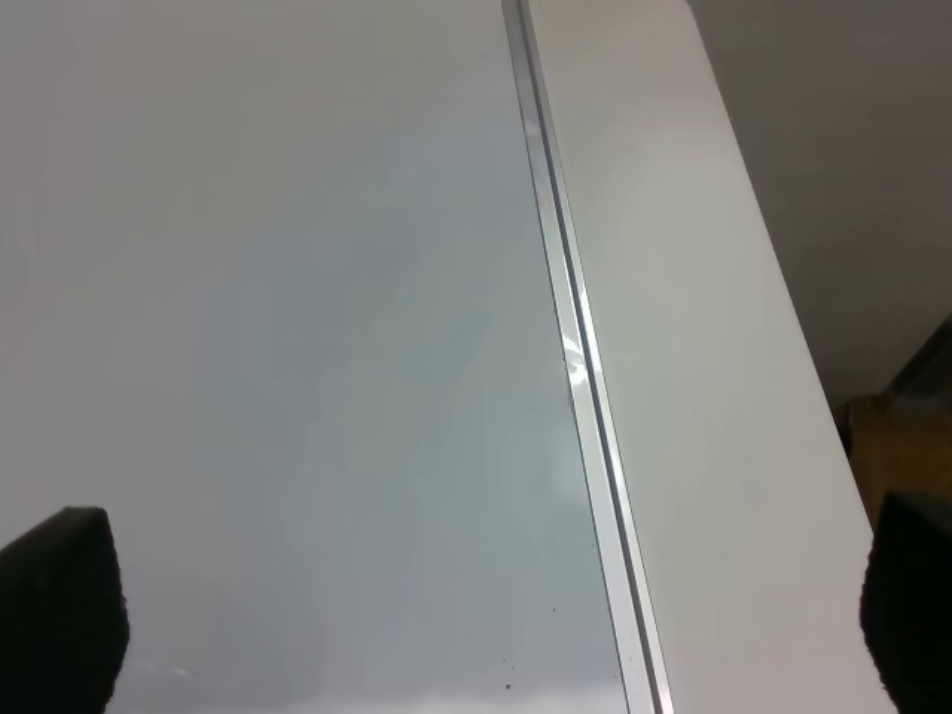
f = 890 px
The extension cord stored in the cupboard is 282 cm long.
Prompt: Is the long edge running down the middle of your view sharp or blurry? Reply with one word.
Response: Sharp

Prompt: my fingertips and the whiteboard seen at column 299, row 298, less than 0.2 m apart? Return a boolean.
Response: False

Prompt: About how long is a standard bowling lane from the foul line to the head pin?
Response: It is 60 feet, or about 18.3 metres, from the foul line to the head pin.

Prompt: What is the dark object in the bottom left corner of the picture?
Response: It looks like one of my gripper's black fingers.

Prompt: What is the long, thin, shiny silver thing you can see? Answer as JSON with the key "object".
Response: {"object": "metal trim strip"}

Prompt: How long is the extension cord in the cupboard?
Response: The extension cord is 282 cm long.

